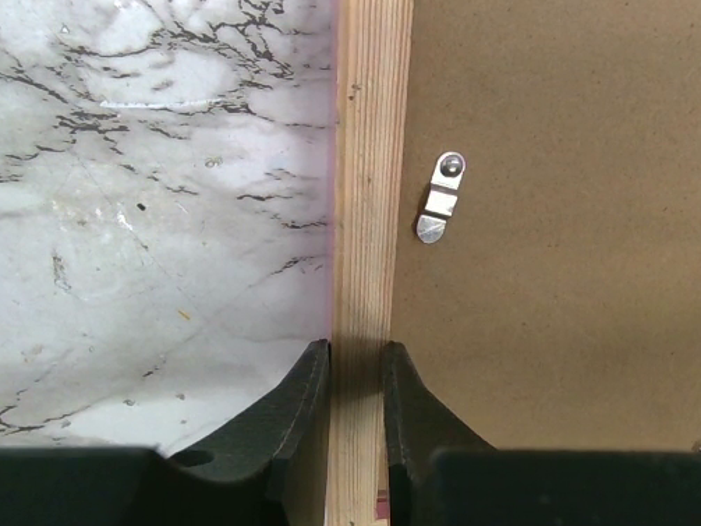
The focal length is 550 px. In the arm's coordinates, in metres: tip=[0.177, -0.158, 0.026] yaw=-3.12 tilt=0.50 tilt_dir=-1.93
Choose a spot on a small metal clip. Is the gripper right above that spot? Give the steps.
Small metal clip: pixel (438, 198)
Going straight down, the gripper lands at: (359, 355)
Offset right in the picture ≈ 0.021 m
Offset up in the picture ≈ 0.042 m
Picture right, in the arm's axes = (cos(yaw), sin(yaw)) = (cos(-3.12), sin(-3.12)) = (-1.000, -0.022)
Picture up, in the arm's axes = (-sin(yaw), cos(yaw)) = (0.022, -1.000)
Move = offset right · picture right + offset up · picture up = 0.021 · (-1.000, -0.022) + 0.042 · (0.022, -1.000) = (-0.020, -0.042) m
New position = tip + move = (0.177, -0.158) + (-0.020, -0.042) = (0.157, -0.200) m
Length of the move = √((-0.020)² + (-0.042)²) = 0.047 m
Lined up (within 0.02 m)? 0.047 ≥ 0.02, so no
